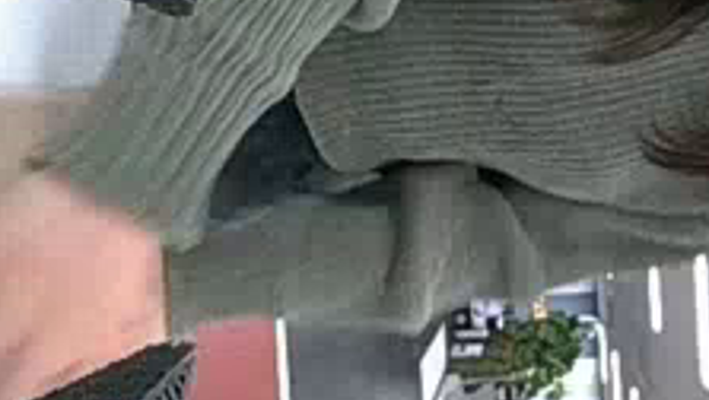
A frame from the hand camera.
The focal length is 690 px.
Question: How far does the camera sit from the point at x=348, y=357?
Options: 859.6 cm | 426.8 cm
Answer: 426.8 cm

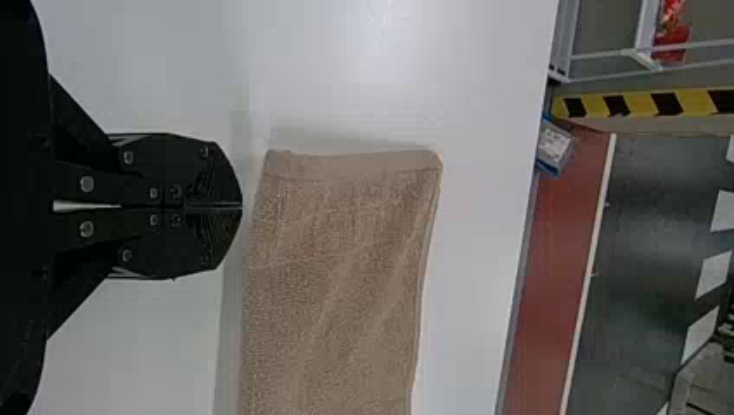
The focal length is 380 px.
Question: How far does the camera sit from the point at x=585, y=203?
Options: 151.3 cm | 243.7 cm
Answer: 243.7 cm

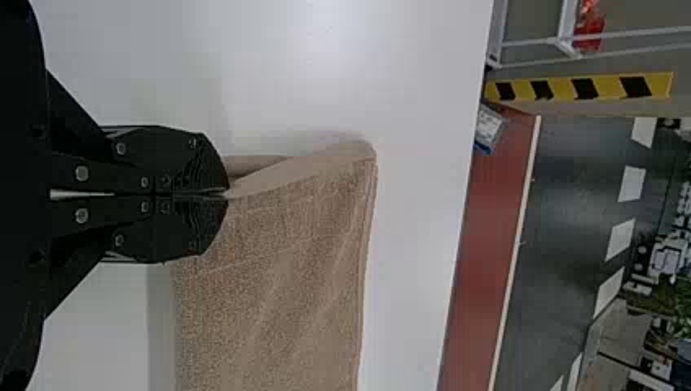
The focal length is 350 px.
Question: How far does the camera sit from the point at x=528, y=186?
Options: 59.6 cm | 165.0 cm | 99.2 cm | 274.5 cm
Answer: 274.5 cm

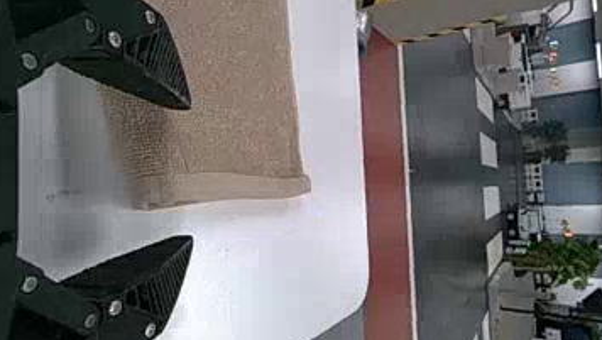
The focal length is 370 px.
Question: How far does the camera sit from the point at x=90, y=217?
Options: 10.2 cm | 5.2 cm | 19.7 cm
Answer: 19.7 cm

